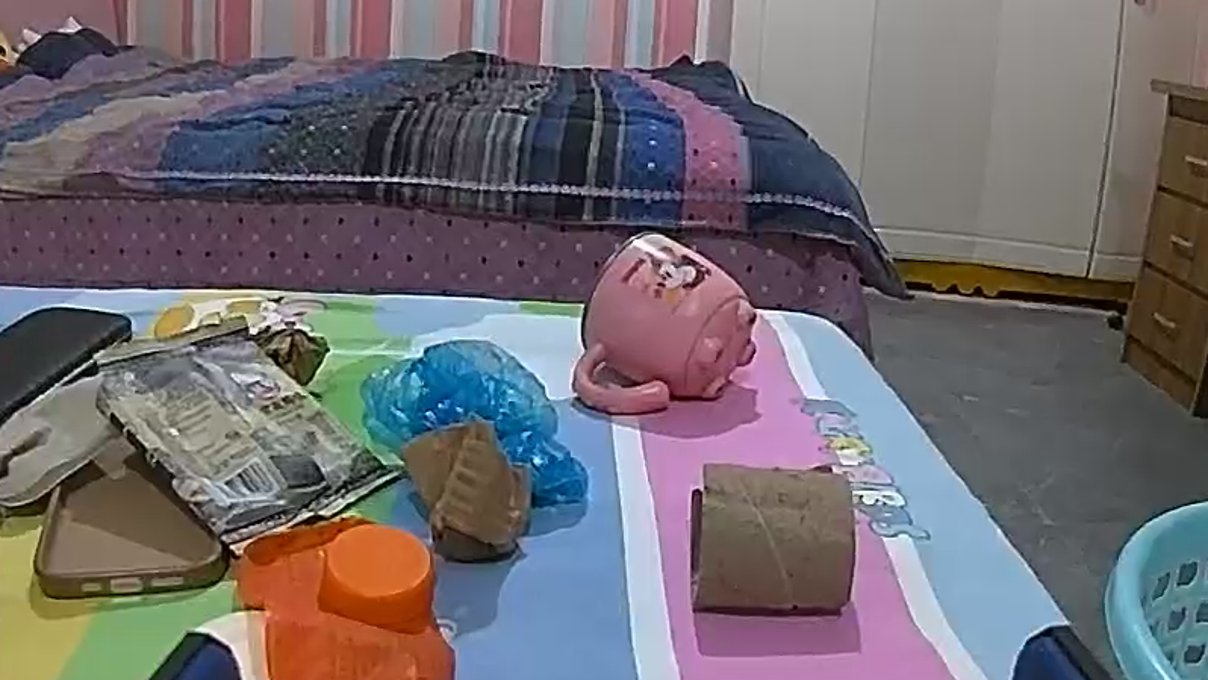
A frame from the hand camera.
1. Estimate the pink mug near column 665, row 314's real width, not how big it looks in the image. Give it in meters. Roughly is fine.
About 0.09 m
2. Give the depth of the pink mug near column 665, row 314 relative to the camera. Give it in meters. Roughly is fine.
About 0.48 m
